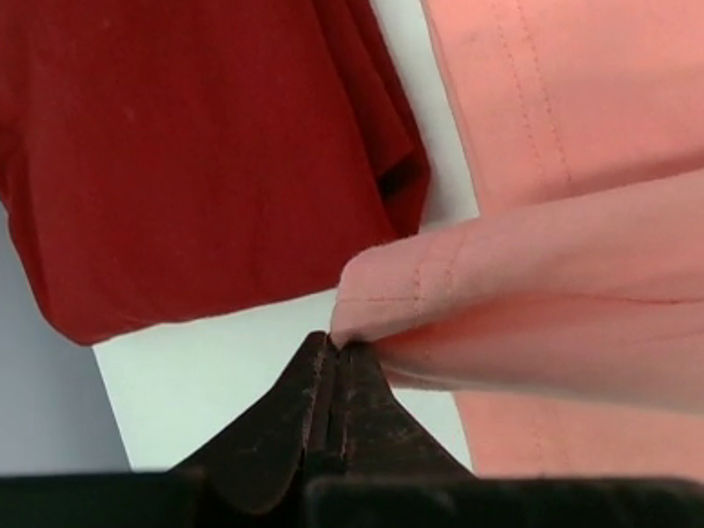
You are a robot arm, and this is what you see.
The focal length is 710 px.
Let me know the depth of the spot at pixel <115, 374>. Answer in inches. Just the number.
14.4

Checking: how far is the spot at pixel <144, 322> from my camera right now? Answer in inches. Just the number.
11.3

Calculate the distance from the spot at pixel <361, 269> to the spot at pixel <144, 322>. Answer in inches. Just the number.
5.7

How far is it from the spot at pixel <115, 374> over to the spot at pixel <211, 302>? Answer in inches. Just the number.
5.6

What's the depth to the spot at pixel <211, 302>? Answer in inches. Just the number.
10.0

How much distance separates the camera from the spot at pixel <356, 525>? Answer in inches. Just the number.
1.3

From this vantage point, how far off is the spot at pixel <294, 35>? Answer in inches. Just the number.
7.8

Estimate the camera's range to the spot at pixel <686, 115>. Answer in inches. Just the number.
6.4

